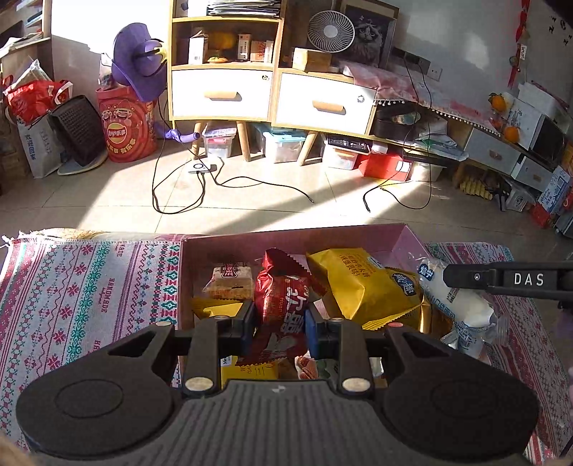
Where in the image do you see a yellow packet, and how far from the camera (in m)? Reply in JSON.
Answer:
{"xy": [362, 283], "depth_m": 0.205}

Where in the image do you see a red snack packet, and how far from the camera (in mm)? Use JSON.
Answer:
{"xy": [283, 301], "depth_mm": 145}

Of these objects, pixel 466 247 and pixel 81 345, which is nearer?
pixel 81 345

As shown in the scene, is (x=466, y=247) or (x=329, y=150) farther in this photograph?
(x=329, y=150)

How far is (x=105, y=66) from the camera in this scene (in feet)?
2.451

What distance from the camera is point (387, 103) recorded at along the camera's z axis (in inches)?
34.45

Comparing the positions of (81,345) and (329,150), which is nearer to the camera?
(81,345)

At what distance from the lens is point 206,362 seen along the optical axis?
0.236 feet

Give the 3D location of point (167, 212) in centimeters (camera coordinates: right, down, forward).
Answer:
(-36.2, -10.6, 81.1)

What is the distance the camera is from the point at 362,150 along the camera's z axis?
103.7cm

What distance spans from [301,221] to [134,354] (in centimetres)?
80.5

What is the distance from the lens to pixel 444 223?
980 mm

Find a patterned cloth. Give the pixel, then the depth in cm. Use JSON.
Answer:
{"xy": [90, 287], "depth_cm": 22.5}

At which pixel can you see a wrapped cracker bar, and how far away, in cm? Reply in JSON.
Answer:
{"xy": [231, 280], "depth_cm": 22.3}

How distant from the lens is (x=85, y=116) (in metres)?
0.892

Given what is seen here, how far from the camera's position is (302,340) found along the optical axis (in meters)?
0.149

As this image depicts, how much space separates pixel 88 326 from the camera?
197 millimetres

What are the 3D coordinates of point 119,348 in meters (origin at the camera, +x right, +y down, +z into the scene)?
(-0.052, 0.033, 0.071)

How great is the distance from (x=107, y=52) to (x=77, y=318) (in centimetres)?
110.2

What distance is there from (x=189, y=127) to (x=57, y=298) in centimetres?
94.7

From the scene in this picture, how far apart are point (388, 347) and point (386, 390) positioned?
0.035 m
